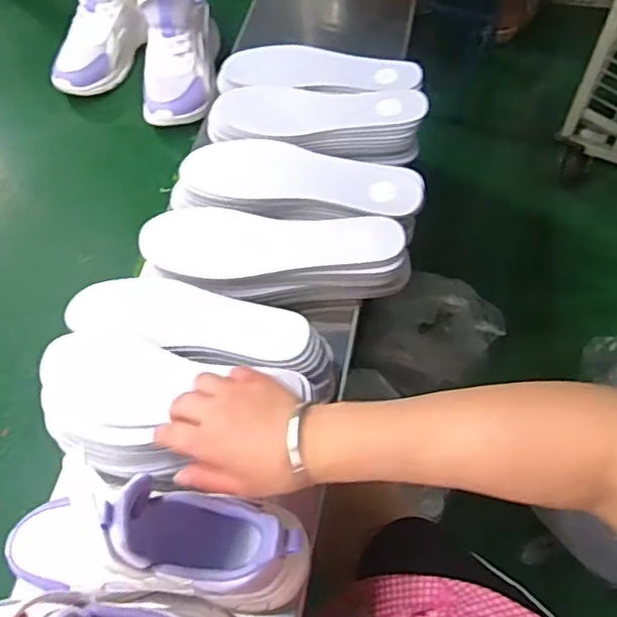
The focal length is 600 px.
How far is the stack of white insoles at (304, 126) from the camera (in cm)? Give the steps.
Opposite edges: (207, 122), (419, 127)
Physical size parallel to the image plane ~ 24.3 cm
Apparent size = sqrt((419 - 207)**2 + (127 - 122)**2) = 212 px
Distance from the camera = focal length * physical size / apparent size = 600 * 24.3 / 212 = 68.8 cm
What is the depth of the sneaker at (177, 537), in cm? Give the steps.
Opposite edges: (9, 533), (311, 552)
Physical size parallel to the image plane ~ 21.6 cm
Apparent size = sqrt((311 - 9)**2 + (552 - 533)**2) = 303 px
Distance from the camera = focal length * physical size / apparent size = 600 * 21.6 / 303 = 42.8 cm
